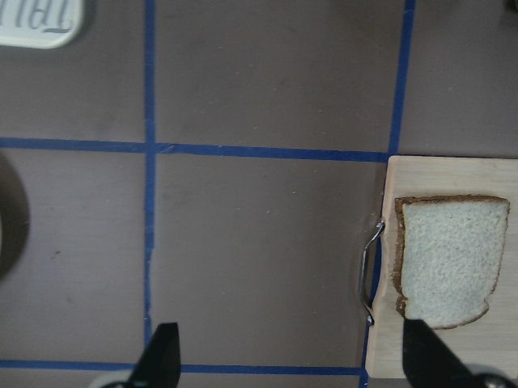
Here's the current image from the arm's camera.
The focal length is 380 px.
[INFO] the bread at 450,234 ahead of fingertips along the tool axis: 20.5 centimetres.
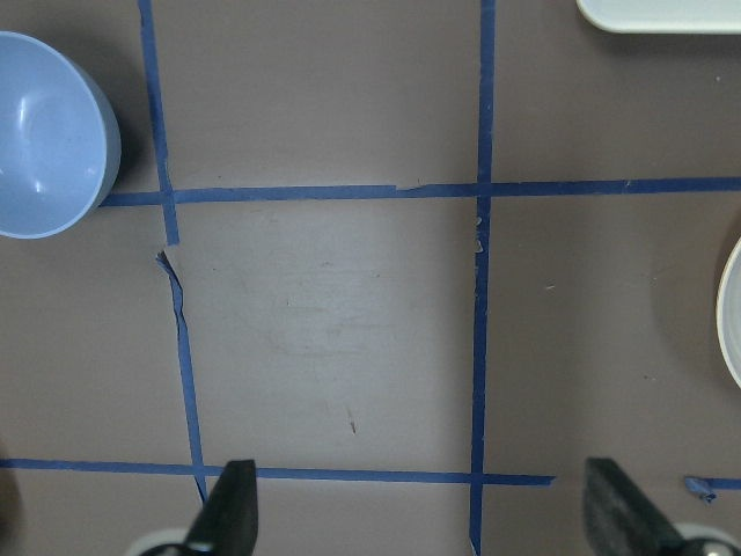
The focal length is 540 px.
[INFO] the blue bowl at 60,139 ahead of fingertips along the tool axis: 25.6 centimetres.
